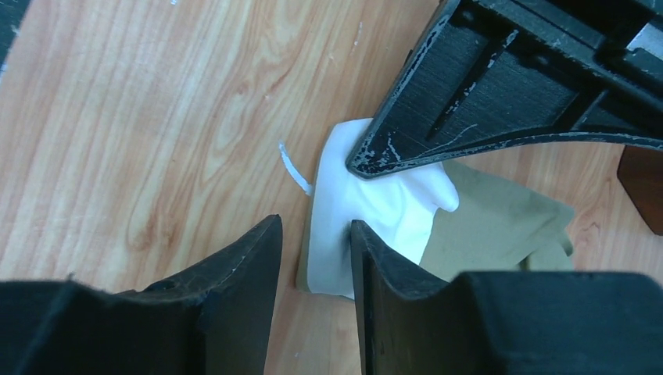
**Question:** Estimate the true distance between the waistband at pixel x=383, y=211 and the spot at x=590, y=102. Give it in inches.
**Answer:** 3.5 inches

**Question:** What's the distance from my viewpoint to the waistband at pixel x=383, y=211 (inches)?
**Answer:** 6.2 inches

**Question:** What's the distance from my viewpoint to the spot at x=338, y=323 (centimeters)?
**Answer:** 17.0 centimeters

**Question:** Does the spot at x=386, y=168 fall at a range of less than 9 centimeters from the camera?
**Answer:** no

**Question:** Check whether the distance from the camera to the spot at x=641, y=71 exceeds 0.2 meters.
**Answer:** no

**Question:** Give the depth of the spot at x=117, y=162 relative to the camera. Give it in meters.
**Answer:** 0.126 meters

